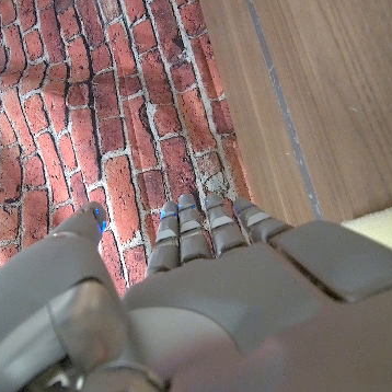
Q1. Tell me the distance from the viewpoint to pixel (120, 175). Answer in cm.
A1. About 53.8 centimetres.

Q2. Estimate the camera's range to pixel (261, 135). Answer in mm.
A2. It's about 428 millimetres away.

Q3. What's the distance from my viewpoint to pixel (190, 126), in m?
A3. Close to 0.599 metres.

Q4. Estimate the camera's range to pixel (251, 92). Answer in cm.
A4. Pixel (251, 92) sits about 42.6 centimetres away.

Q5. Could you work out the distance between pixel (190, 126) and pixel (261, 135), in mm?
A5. Roughly 217 millimetres in a straight line.

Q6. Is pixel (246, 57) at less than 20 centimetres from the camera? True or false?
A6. False

